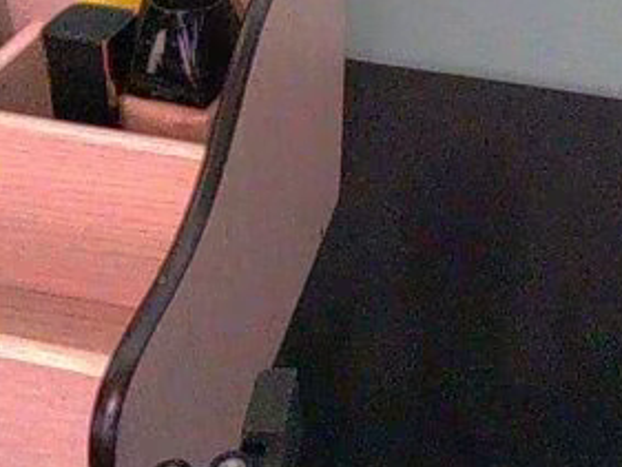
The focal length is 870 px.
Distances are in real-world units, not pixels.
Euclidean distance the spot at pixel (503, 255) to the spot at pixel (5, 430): 20.1cm
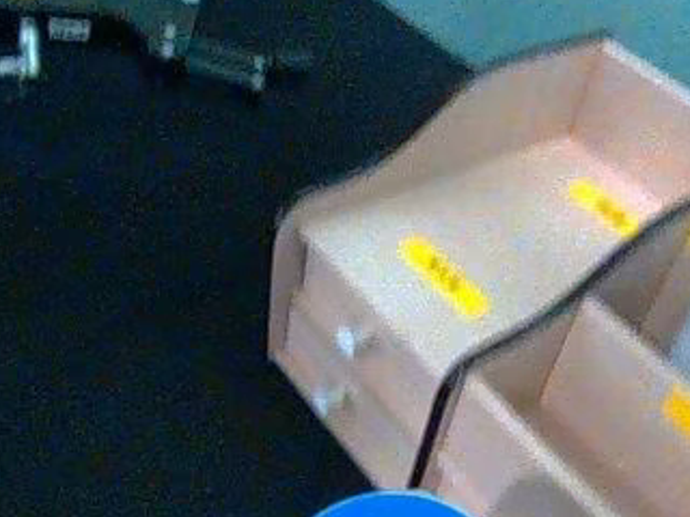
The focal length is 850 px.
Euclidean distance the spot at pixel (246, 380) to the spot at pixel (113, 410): 6.4cm
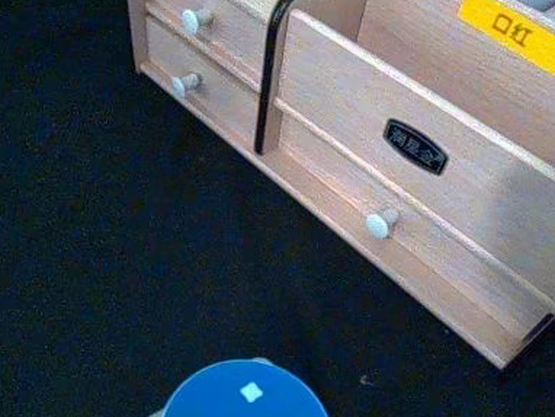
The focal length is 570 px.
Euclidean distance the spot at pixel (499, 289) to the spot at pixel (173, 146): 18.4cm
